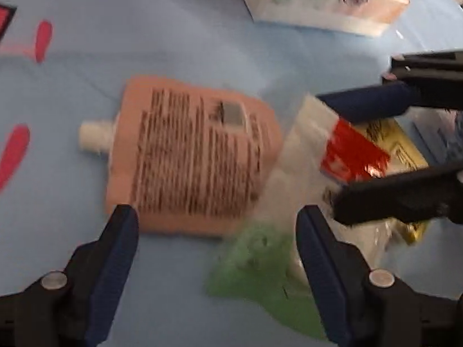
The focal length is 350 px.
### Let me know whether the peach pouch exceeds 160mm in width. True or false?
False

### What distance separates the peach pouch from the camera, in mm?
138mm or so.

